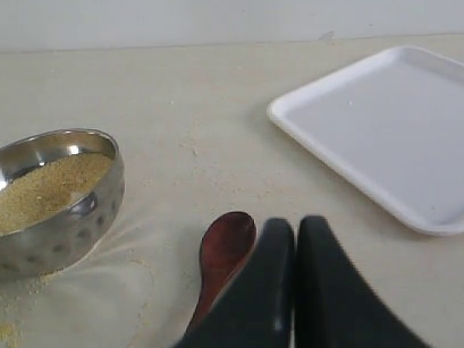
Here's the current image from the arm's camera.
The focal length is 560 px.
<question>How far must you still advance to be level with the bowl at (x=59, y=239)?</question>
<answer>About 22.8 cm.</answer>
<question>Tell me the along-axis distance from the gripper's tips to the spoon.</question>
<answer>About 24.4 cm.</answer>
<question>Sideways, where's the bowl compared to the fingertips?</question>
<answer>15.9 cm to the left.</answer>
